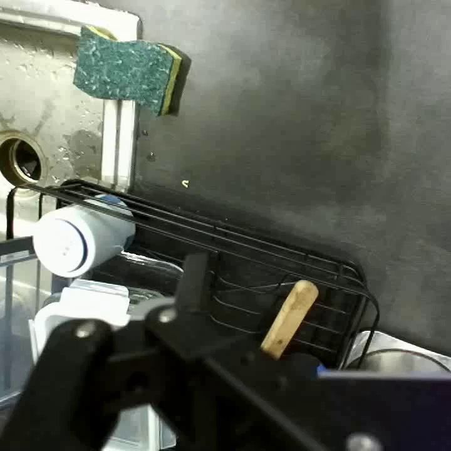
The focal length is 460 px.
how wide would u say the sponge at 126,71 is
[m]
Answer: 0.067
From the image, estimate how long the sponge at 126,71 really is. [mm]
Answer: 120
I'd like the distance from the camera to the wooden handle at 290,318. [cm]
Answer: 50.4
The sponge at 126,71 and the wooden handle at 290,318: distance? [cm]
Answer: 32.6
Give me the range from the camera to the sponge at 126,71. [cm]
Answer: 50.4
